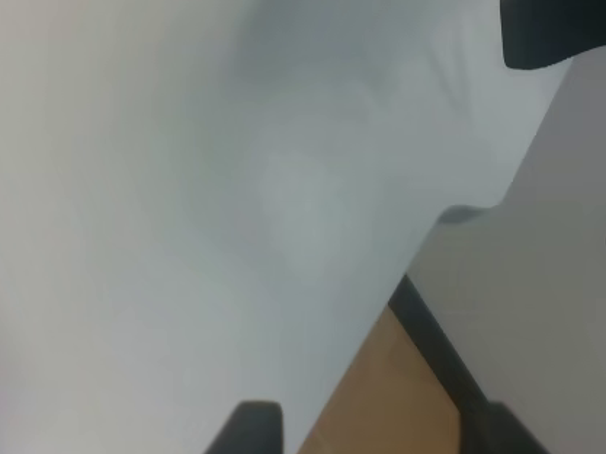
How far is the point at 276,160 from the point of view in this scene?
27.3 cm

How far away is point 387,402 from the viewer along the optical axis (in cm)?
168.0

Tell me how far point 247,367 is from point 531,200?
3.937ft

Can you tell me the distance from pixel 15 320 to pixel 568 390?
1.50m

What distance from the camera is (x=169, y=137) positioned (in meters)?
0.24

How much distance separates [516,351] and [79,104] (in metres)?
1.44

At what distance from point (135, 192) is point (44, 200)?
27mm

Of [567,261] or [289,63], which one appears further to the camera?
[567,261]

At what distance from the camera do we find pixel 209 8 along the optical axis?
27.3 centimetres

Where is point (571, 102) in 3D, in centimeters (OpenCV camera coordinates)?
(38.5, -17.8, 124.3)

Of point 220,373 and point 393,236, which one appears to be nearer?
point 220,373

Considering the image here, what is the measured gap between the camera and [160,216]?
22.7 cm

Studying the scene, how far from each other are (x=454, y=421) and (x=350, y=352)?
1.64m

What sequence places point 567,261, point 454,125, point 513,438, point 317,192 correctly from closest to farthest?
1. point 513,438
2. point 317,192
3. point 454,125
4. point 567,261

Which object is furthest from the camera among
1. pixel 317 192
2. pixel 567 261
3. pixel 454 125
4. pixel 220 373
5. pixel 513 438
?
pixel 567 261

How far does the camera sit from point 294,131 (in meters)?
0.28

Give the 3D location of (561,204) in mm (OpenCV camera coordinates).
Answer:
(402, -35, 1350)

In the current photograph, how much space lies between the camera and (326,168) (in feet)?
0.95

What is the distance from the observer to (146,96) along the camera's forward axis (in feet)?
0.78

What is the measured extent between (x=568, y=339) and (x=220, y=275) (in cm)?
135.6

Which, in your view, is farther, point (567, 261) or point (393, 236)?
point (567, 261)

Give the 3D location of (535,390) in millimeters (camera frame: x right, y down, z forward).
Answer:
(425, 299, 1600)

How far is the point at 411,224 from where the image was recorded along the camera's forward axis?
12.63 inches
